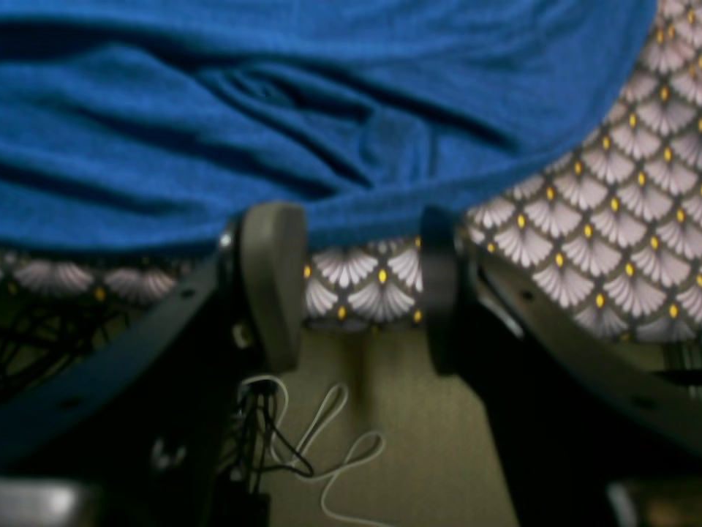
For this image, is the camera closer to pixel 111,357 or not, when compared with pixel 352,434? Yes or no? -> Yes
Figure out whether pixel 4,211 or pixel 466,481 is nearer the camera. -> Pixel 4,211
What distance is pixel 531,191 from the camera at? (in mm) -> 221 millimetres
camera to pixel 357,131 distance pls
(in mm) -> 218 millimetres
